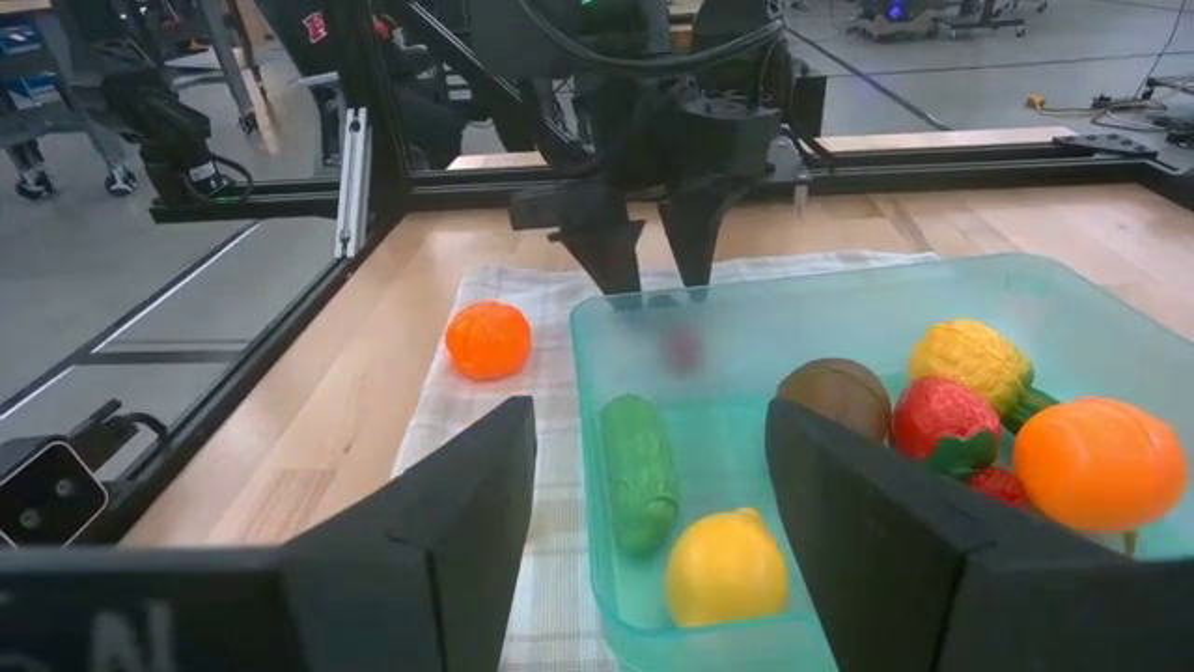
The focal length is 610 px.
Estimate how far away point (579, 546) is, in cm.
26.8
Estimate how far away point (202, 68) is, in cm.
438.0
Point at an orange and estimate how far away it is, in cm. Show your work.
Location: (487, 338)
Edges: (446, 340), (530, 340)
Size in pixels = 530 - 446 = 84 px
Physical size: about 5.1 cm
Depth = focal length * physical size / size in pixels = 610 * 5.1 / 84 = 37.0 cm
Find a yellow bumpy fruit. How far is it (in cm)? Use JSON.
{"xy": [963, 353], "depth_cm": 29.4}
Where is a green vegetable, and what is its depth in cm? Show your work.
Location: (640, 469)
Edges: (606, 479), (672, 469)
Size in pixels = sqrt((672 - 606)^2 + (479 - 469)^2) = 67 px
Physical size: about 3.0 cm
Depth = focal length * physical size / size in pixels = 610 * 3.0 / 67 = 27.3 cm
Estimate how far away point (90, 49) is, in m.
0.584
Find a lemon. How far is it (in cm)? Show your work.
Location: (728, 570)
Edges: (666, 575), (783, 557)
Size in pixels = sqrt((783 - 666)^2 + (575 - 557)^2) = 118 px
Physical size: about 4.2 cm
Depth = focal length * physical size / size in pixels = 610 * 4.2 / 118 = 21.7 cm
